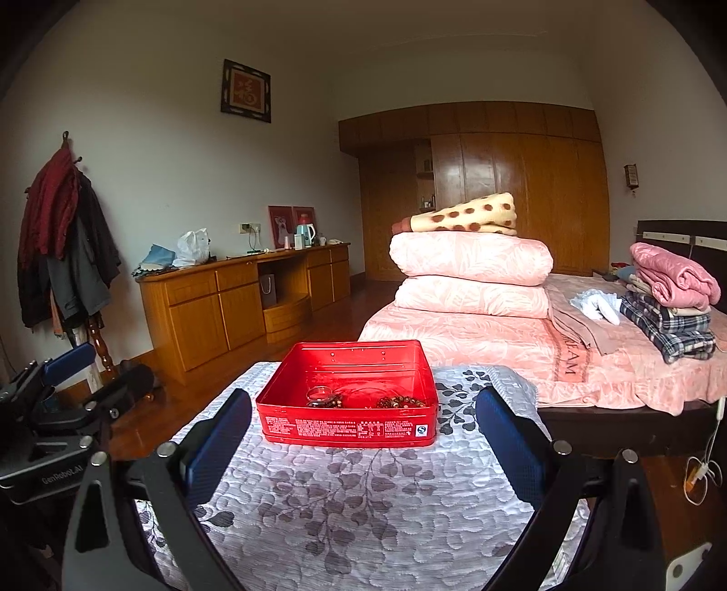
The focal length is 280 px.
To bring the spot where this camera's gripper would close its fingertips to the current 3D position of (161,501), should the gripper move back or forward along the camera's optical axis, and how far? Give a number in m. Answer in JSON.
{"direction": "back", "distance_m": 0.085}

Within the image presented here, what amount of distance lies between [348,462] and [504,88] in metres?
4.155

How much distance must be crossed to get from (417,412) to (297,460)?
17.4 centimetres

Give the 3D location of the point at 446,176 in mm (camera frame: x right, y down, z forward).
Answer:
(1052, -1692, 3163)

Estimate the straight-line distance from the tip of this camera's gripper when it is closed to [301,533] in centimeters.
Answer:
22.4

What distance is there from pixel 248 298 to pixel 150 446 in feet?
4.096

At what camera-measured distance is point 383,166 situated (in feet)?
13.020

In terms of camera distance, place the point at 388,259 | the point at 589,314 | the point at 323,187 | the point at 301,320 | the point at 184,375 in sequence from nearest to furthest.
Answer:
the point at 589,314
the point at 184,375
the point at 301,320
the point at 323,187
the point at 388,259

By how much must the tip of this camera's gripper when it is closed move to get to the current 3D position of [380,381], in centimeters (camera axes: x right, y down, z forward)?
(3.3, 10.3, 40.6)

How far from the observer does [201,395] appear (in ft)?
4.499

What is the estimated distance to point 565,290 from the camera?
4.335ft

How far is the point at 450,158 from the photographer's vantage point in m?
3.065

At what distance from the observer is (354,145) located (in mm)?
3559

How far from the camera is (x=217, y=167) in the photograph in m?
1.968

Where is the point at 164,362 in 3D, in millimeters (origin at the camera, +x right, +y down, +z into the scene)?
(-1383, 363, 1557)

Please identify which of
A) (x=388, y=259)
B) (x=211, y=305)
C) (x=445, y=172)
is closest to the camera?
(x=211, y=305)

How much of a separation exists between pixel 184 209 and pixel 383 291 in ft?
8.719

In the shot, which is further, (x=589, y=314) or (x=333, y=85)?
(x=333, y=85)

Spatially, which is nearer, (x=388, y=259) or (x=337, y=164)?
(x=337, y=164)

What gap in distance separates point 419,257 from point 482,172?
8.908 ft

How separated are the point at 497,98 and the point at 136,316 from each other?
4444mm

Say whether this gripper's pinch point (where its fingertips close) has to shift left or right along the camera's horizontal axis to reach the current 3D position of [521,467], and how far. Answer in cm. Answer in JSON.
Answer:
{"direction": "right", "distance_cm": 5.1}

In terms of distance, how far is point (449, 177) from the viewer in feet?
10.344

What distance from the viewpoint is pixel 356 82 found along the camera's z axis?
3.222m

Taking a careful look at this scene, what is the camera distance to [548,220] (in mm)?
2756

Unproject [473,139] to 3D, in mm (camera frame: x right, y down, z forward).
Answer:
(1389, -2152, 2858)
